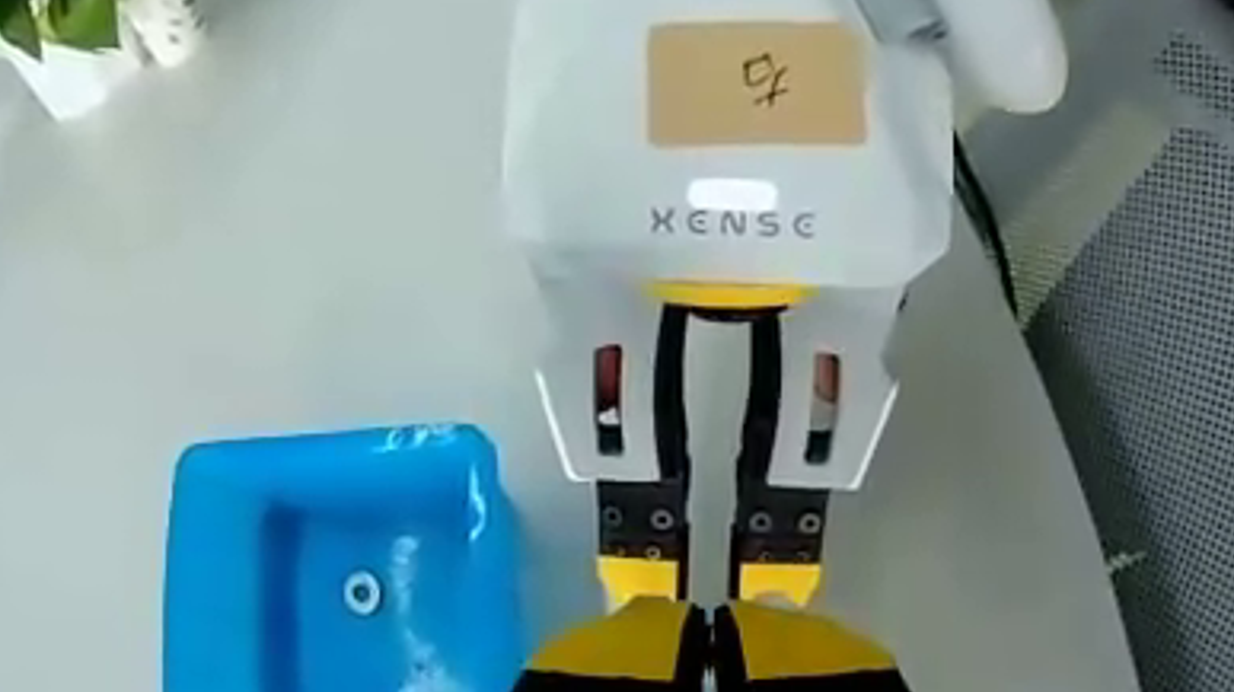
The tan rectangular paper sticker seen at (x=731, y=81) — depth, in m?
Its depth is about 0.075m.

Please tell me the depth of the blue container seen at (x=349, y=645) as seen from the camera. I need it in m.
About 0.191m from the camera.

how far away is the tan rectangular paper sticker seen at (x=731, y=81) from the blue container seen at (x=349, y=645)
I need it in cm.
I get 22.8cm.

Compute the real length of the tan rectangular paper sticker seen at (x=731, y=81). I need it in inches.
I'd put the tan rectangular paper sticker seen at (x=731, y=81) at 1.0in.

